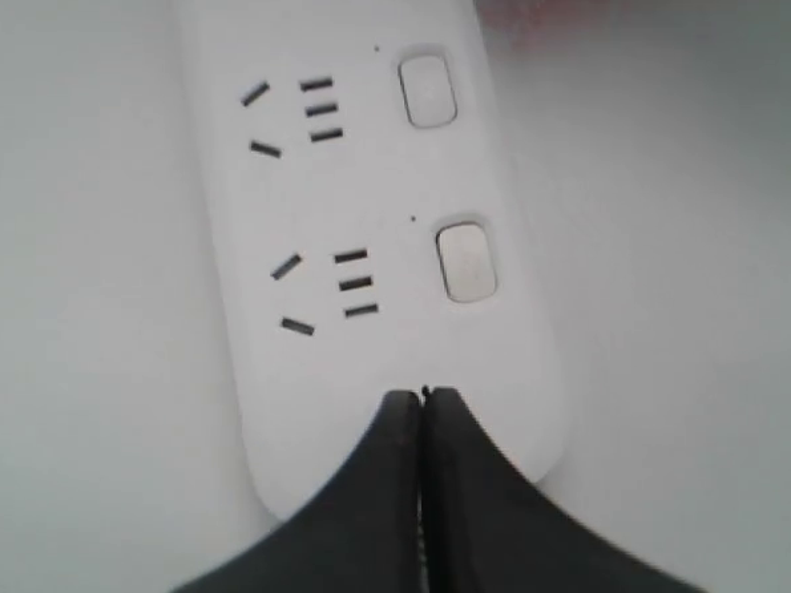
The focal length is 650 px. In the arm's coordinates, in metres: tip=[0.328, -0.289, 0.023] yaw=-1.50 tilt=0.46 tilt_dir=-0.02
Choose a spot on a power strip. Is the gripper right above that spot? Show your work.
Power strip: at (375, 266)
Spot straight below the gripper: (414, 435)
Offset right in the picture ≈ -0.009 m
Offset up in the picture ≈ 0.039 m
Picture right, in the arm's axes = (cos(yaw), sin(yaw)) = (cos(-1.50), sin(-1.50)) = (0.071, -0.997)
Picture up, in the arm's axes = (-sin(yaw), cos(yaw)) = (0.997, 0.071)
Move = offset right · picture right + offset up · picture up = -0.009 · (0.071, -0.997) + 0.039 · (0.997, 0.071) = (0.038, 0.012) m
Goal = tip + move = (0.328, -0.289) + (0.038, 0.012) = (0.366, -0.277) m
Length of the move = √(0.038² + 0.012²) = 0.040 m
Lined up (within 0.02 m)? 0.040 ≥ 0.02, so no
